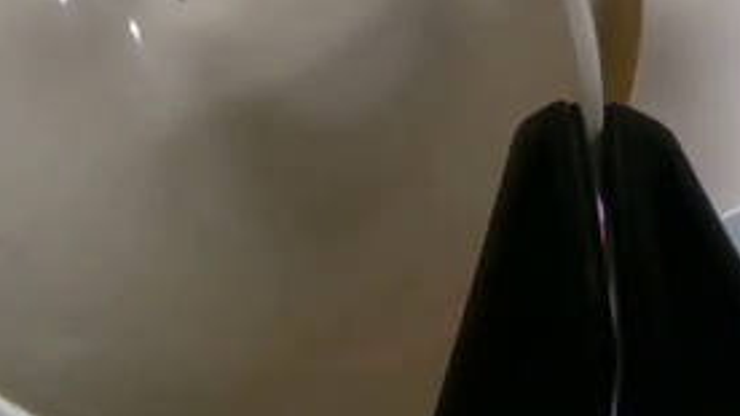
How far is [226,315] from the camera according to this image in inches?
7.41

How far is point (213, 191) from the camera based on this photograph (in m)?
0.196

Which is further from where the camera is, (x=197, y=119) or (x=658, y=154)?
(x=197, y=119)

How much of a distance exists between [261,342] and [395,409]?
0.037 meters

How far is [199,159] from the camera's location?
7.72 inches

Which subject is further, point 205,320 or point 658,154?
point 205,320

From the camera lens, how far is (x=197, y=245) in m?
0.194

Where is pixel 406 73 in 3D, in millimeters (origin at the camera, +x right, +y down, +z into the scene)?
(8, -27, 178)

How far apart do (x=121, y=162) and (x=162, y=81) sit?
0.062 feet

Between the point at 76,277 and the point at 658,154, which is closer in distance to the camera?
the point at 658,154

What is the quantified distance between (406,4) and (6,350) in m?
0.099

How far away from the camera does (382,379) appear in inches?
6.59

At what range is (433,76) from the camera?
0.173 metres

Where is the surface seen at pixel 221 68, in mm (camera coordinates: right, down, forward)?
(-31, -30, 193)

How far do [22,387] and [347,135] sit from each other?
0.076 metres

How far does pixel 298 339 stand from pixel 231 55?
6.1cm

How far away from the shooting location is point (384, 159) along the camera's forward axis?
0.601ft

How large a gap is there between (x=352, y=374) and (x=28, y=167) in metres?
0.077

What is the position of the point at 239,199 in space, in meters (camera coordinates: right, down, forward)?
(-0.027, -0.002, 0.195)

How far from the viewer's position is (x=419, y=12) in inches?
6.77

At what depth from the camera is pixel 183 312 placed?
0.618 feet
